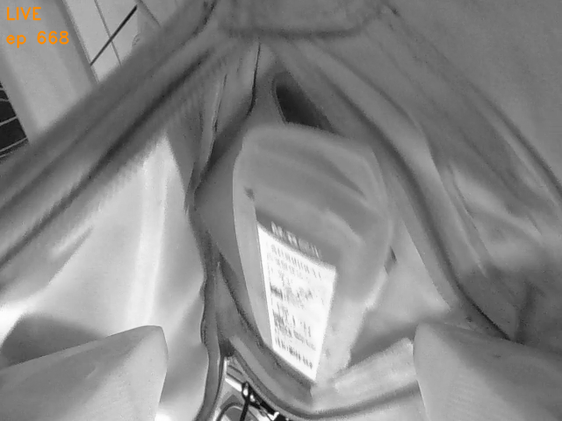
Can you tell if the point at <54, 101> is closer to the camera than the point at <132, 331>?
No.
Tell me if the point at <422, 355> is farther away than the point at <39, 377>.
Yes.
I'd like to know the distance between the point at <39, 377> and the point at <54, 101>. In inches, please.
24.2 inches.
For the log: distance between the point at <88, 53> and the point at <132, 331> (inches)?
22.1 inches.
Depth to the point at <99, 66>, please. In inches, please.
19.8 inches.
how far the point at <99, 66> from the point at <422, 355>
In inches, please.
22.5 inches.
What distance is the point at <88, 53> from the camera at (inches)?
20.1 inches.
